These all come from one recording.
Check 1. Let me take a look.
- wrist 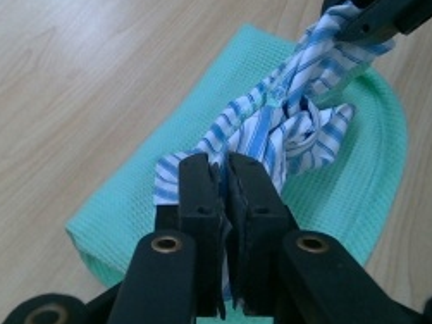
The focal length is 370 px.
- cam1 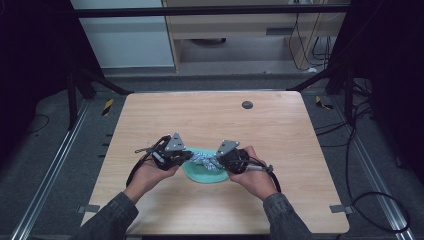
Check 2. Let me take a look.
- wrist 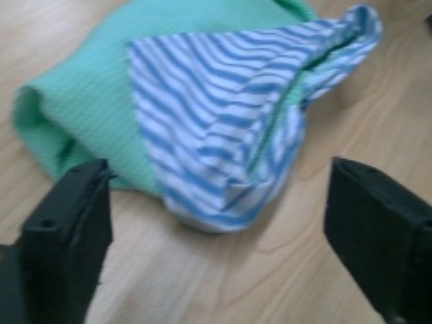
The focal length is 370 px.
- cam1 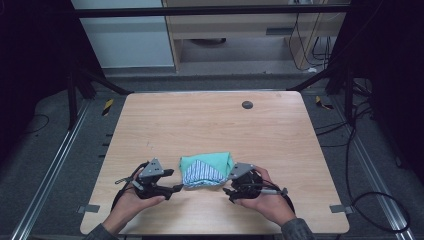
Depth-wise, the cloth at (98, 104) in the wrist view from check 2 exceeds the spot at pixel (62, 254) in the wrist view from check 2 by 9.3 centimeters.
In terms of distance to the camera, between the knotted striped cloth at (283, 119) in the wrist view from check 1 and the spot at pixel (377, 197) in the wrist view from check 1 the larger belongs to the spot at pixel (377, 197) in the wrist view from check 1.
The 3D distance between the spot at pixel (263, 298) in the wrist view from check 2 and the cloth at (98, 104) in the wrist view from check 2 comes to 10.5 centimeters.
